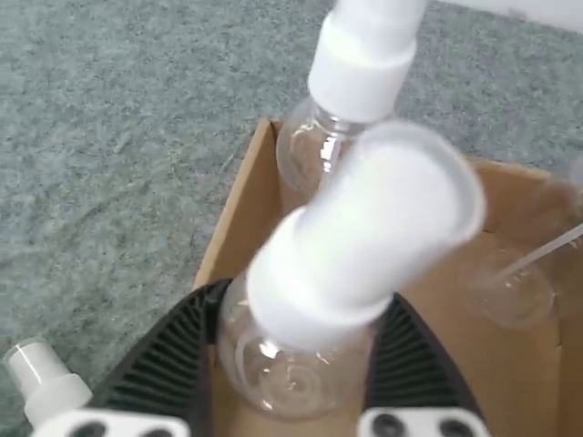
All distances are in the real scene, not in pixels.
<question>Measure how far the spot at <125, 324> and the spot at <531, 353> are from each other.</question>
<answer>Roughly 9.2 inches</answer>
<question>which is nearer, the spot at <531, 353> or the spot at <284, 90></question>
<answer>The spot at <531, 353></answer>
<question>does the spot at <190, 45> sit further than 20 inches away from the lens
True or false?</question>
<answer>False</answer>
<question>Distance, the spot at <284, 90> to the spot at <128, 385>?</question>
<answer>Roughly 10.8 inches</answer>
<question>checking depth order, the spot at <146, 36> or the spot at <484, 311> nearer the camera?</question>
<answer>The spot at <484, 311></answer>
